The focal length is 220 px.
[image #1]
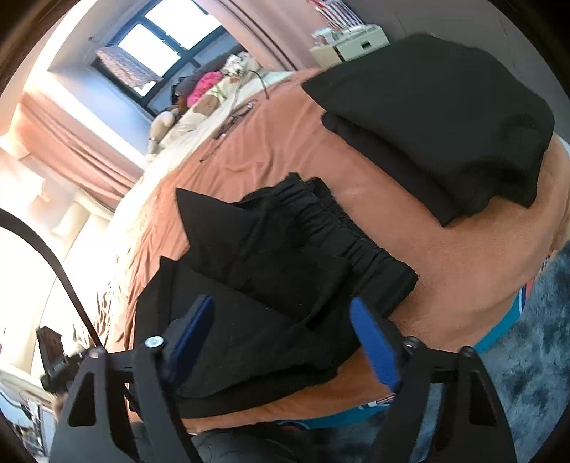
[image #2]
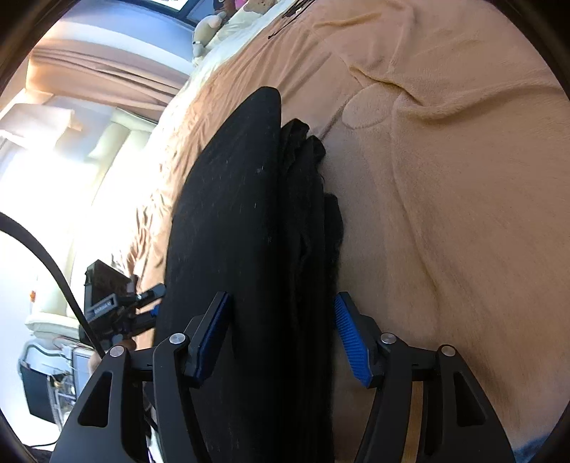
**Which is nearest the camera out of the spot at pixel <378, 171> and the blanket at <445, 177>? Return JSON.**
{"result": "blanket at <445, 177>"}

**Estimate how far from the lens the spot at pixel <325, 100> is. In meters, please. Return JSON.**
{"result_m": 0.223}

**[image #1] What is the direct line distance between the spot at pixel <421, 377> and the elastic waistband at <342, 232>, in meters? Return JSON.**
{"result_m": 0.153}

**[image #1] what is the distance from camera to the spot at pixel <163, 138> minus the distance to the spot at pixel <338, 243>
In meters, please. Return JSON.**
{"result_m": 0.950}

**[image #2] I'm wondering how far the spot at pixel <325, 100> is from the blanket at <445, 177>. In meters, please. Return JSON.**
{"result_m": 0.175}

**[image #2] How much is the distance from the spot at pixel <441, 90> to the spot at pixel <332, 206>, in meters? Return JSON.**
{"result_m": 0.139}

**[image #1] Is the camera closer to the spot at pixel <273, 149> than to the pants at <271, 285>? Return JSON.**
{"result": false}

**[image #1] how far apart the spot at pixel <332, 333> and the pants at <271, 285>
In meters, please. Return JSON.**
{"result_m": 0.074}

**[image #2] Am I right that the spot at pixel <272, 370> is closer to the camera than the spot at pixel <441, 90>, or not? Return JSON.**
{"result": true}

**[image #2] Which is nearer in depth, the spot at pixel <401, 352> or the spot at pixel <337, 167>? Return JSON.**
{"result": "spot at pixel <401, 352>"}

